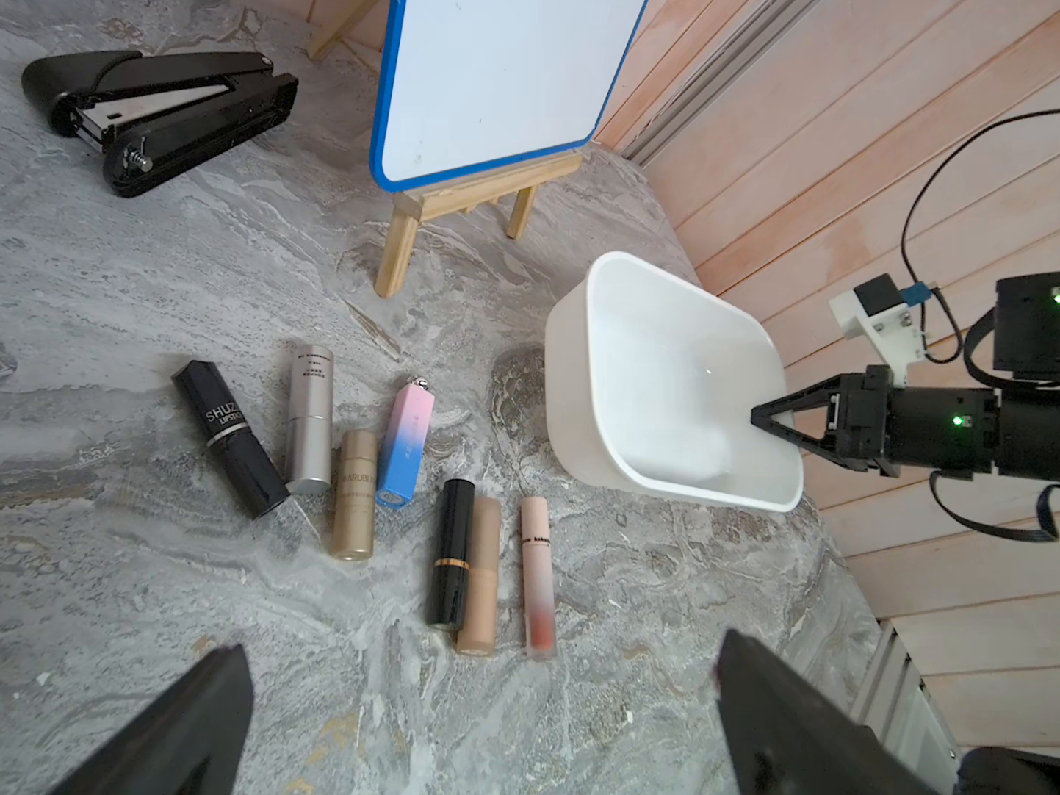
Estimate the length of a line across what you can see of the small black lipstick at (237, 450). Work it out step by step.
Real span ≈ 7.5 cm
Edge pixels: (187, 365), (271, 508)
Span in pixels = √((271 − 187)² + (508 − 365)²) = 166 px
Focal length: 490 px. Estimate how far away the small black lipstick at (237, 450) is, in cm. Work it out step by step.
Depth = focal length × real span / span in pixels = 490 × 7.5 / 166 = 22.1 cm
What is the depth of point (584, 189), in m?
0.624
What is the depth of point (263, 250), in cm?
30.5
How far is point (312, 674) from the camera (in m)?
0.226
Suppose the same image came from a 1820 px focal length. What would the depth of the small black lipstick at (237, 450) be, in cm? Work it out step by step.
Depth = focal length × real span / span in pixels = 1820 × 7.5 / 166 = 82.2 cm
